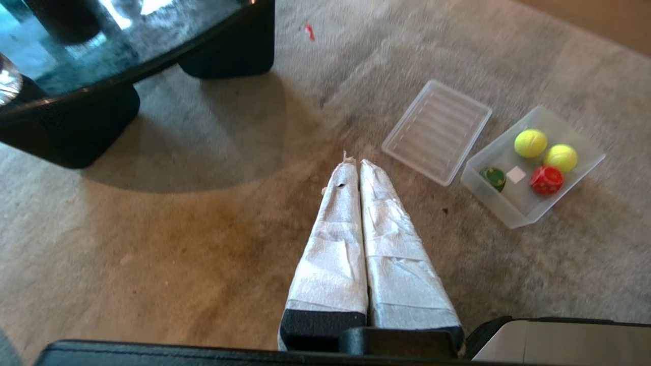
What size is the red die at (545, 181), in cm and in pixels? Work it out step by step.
Actual span ≈ 6.3 cm
Edges: (540, 193), (553, 167)
Apparent span = √((553 − 540)² + (193 − 167)²) = 29 px
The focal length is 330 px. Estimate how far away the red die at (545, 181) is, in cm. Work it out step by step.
Depth = focal length × actual span ÷ apparent span = 330 × 6.3 ÷ 29 = 71.7 cm
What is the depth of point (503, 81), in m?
0.898
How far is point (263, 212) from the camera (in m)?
0.742
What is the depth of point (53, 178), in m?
0.780
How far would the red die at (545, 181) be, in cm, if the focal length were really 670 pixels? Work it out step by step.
Depth = focal length × actual span ÷ apparent span = 670 × 6.3 ÷ 29 = 145.6 cm
